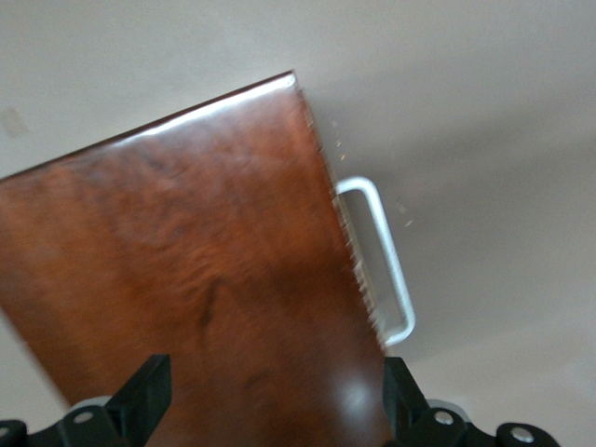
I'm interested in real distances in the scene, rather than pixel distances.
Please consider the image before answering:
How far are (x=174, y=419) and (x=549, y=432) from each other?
623mm

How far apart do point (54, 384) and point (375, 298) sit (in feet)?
1.230

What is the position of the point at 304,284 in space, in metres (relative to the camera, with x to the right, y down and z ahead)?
(0.002, 0.042, 0.267)

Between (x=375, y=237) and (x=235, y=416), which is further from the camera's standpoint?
(x=375, y=237)

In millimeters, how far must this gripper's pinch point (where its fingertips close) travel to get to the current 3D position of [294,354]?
126

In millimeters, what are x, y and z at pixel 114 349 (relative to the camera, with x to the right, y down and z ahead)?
(-143, 93, 274)

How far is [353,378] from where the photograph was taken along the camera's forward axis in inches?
11.57

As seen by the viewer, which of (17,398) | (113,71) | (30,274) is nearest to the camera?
(30,274)

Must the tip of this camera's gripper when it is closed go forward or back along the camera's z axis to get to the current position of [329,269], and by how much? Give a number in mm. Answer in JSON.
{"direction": "forward", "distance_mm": 100}

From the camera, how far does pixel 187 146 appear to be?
235 mm

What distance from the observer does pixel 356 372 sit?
29.2 cm

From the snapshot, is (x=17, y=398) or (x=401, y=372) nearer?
(x=401, y=372)

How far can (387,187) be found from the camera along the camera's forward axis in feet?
1.517

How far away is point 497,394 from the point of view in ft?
1.856

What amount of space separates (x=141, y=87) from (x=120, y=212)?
0.780ft

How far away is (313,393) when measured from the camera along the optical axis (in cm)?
29.6

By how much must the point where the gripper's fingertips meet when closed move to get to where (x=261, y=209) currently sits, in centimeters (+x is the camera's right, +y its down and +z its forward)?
(-1.7, -7.4, 8.5)

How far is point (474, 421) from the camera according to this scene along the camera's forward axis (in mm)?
579

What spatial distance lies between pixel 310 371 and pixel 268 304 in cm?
6.9

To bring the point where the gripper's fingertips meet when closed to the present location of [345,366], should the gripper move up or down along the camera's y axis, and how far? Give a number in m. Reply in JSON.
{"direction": "down", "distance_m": 0.050}

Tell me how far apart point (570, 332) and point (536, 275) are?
12.0 centimetres

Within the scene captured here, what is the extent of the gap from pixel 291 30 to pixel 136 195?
0.279 metres

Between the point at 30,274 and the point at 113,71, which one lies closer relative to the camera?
the point at 30,274

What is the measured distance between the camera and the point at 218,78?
0.417 meters

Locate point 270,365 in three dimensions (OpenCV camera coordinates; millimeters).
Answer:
(-24, 109, 286)

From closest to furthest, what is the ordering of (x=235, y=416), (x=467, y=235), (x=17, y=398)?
(x=235, y=416) < (x=467, y=235) < (x=17, y=398)

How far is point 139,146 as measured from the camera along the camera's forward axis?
0.233m
